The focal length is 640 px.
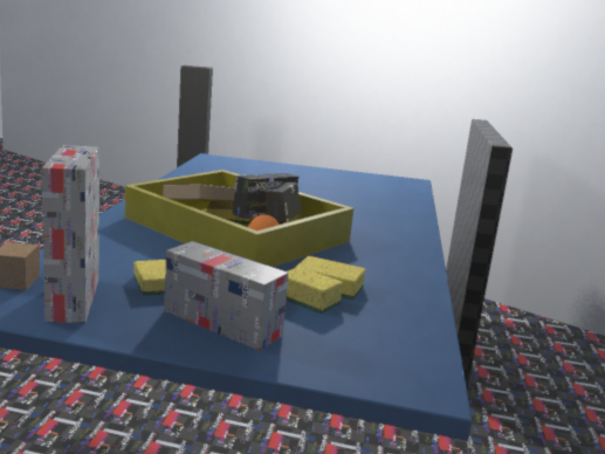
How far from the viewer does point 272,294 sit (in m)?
0.894

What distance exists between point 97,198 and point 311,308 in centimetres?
38.8

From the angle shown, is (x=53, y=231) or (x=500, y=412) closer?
(x=53, y=231)

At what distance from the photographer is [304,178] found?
1926 millimetres

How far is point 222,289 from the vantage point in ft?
2.990

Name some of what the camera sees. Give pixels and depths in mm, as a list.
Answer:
- box (15, 266): 987 mm

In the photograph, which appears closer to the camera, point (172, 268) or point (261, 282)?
point (261, 282)

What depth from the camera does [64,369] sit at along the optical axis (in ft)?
7.465

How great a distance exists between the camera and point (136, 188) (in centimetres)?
136.2

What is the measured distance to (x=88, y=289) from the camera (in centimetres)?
93.4

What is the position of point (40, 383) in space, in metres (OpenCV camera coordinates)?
(-0.912, 0.547, 2.173)

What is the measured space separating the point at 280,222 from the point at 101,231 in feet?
1.246

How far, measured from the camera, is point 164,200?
1303mm

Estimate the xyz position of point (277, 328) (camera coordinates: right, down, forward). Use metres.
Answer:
(-0.036, 0.146, 0.932)

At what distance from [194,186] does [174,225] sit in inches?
3.58

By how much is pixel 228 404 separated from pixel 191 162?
839mm

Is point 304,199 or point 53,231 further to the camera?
point 304,199

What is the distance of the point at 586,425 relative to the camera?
92.28 inches
